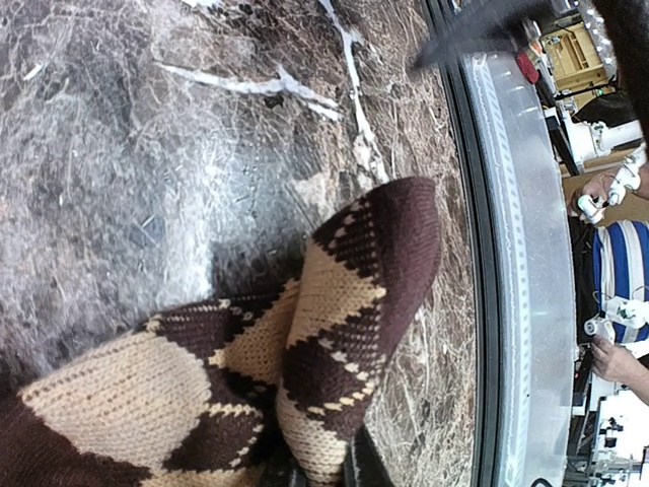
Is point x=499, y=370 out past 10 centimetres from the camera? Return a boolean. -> true
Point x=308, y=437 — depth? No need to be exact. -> approximately 7 centimetres
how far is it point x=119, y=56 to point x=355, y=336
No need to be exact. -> approximately 9 centimetres
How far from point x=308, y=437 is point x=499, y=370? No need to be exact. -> approximately 21 centimetres
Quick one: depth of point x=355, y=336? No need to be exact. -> approximately 7 centimetres
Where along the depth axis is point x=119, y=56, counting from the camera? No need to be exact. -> approximately 7 centimetres
